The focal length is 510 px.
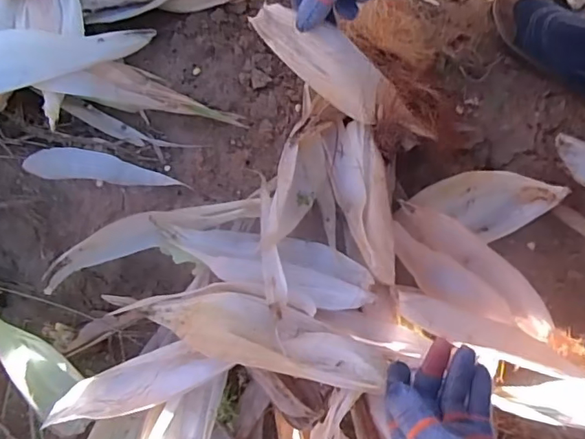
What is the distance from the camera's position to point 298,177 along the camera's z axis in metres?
0.53

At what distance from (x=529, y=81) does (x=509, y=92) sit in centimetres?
2.9

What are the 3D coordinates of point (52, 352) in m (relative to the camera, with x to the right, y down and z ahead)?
(-0.240, 0.133, 0.508)

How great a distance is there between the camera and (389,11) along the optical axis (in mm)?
556

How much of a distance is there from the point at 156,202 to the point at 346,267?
0.712 ft

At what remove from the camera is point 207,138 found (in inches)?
22.73

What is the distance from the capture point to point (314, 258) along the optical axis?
53.0 cm

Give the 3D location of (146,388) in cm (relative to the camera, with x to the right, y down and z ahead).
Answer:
(-14.1, 16.4, 49.2)

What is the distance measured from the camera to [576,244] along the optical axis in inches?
21.86

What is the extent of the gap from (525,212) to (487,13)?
26.8 cm

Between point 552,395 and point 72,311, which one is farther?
point 72,311

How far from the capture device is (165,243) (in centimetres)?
52.4

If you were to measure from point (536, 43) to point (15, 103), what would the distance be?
59.6cm

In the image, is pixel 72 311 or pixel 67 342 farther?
pixel 72 311

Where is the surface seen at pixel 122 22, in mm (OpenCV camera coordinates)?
(-198, -228, 591)

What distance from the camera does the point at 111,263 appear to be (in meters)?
0.56

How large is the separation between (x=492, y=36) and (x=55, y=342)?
609 mm

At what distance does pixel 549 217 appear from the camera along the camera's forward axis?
0.56 meters

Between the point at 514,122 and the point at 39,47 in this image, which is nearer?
the point at 39,47

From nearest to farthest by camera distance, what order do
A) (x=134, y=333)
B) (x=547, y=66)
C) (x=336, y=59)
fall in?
1. (x=336, y=59)
2. (x=134, y=333)
3. (x=547, y=66)

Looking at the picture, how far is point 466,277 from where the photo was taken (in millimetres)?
516

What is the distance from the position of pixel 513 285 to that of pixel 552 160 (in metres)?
0.16

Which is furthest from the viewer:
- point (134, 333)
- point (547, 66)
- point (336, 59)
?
point (547, 66)
